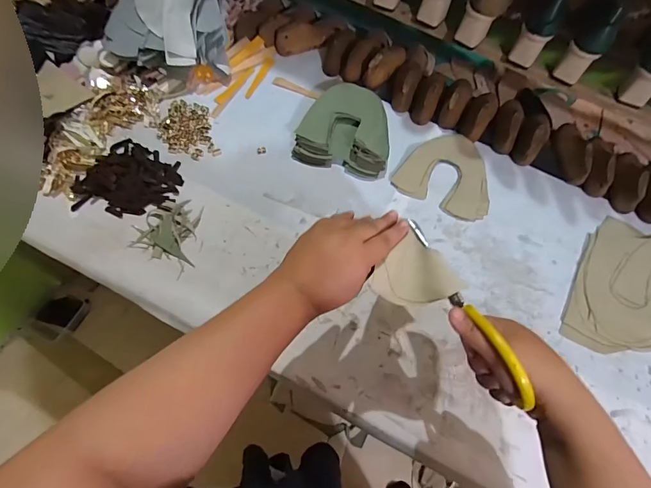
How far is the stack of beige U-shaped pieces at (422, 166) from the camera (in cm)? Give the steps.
Edges: (390, 179), (487, 179)
Physical span ≈ 18.1 cm
Span in the image = 487 − 390 = 97 px
Focal length ≈ 390 px
Depth = focal length × physical span / span in the image = 390 × 18.1 / 97 = 72.8 cm
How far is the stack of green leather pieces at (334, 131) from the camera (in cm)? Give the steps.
Edges: (294, 131), (388, 131)
Physical span ≈ 17.7 cm
Span in the image = 388 − 294 = 94 px
Depth = focal length × physical span / span in the image = 390 × 17.7 / 94 = 73.4 cm
